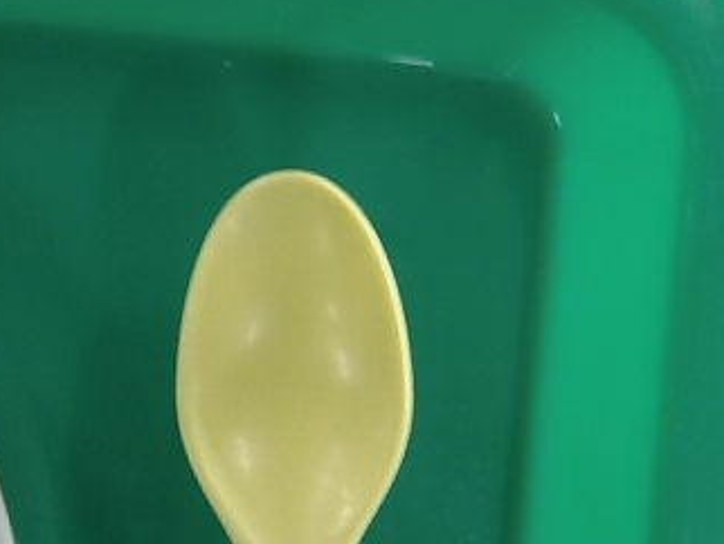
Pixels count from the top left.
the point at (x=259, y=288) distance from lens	165 mm.
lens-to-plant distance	No plant in this image.
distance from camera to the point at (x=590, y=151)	189 mm.
